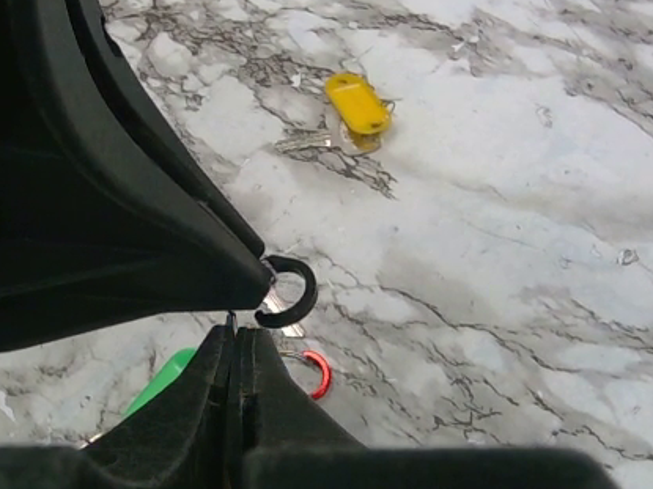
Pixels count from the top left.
Say the depth of the point at 3,55. I need it in centimeters. about 8.2 centimetres
If I'm looking through this camera, how far away is the point at 579,27, in centimeters? about 32.9 centimetres
Distance from camera to the point at 411,54: does it exceed 80 centimetres? Write 1 for yes and 0 for no. 0
Depth of the point at 329,296 from the viewer, in centimeters? about 28.1 centimetres
